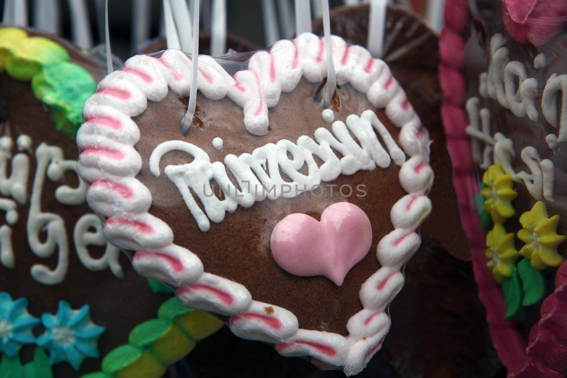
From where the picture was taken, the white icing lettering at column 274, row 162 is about 30.3 cm away.
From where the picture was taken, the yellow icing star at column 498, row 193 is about 32.2 cm away.
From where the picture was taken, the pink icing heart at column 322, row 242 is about 30.2 cm away.
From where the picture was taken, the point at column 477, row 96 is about 35.5 cm away.
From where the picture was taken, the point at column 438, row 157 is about 36.8 cm away.
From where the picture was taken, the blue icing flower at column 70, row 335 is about 34.3 cm away.
